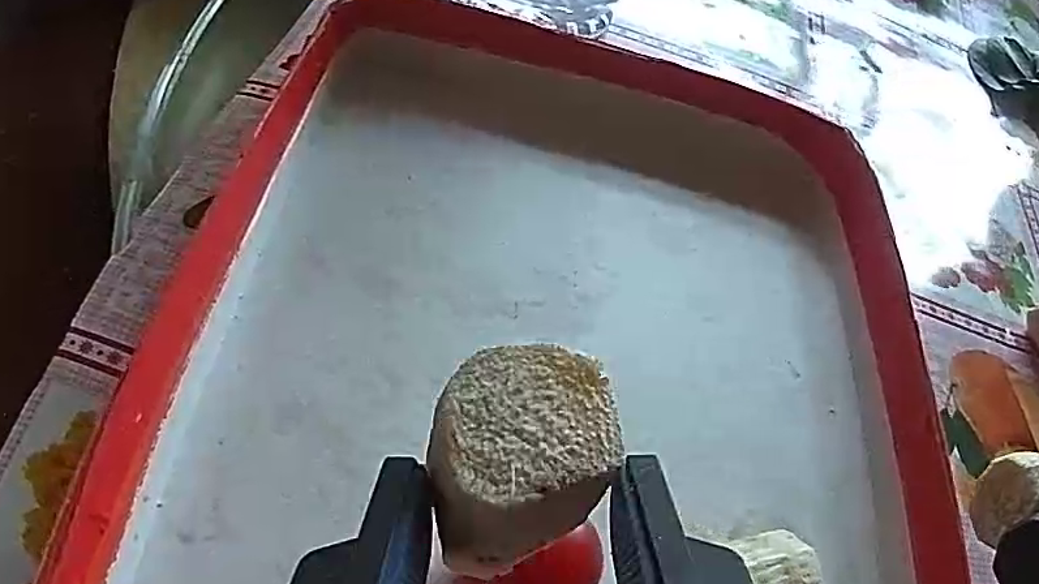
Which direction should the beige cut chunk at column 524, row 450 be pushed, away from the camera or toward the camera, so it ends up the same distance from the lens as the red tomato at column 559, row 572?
away from the camera

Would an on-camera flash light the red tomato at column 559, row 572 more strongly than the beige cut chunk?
no

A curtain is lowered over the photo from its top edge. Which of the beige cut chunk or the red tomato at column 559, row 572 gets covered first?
the beige cut chunk

